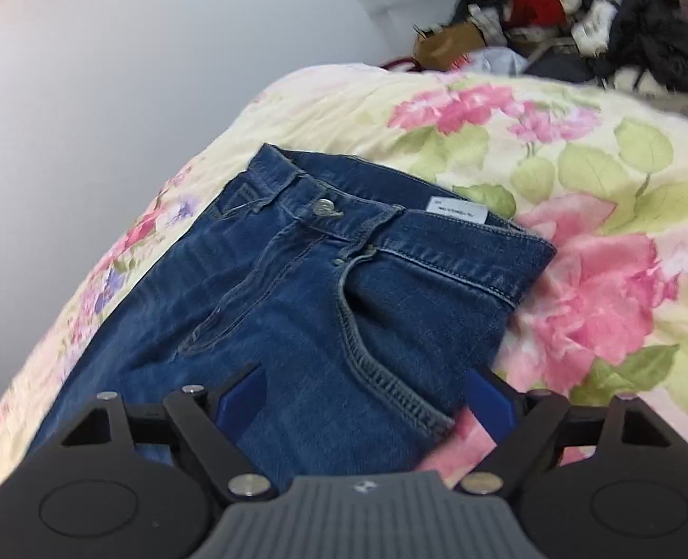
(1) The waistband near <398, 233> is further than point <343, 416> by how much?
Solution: 6.0 cm
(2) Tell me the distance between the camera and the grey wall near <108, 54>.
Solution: 134.0 cm
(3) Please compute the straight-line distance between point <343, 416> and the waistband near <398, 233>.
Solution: 12.4 cm
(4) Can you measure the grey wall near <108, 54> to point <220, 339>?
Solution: 179.8 cm
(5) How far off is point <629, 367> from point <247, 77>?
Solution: 190.9 cm
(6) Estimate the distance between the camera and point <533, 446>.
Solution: 6.5 cm
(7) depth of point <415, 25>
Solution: 178.5 cm
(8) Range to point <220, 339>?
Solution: 29.2 cm
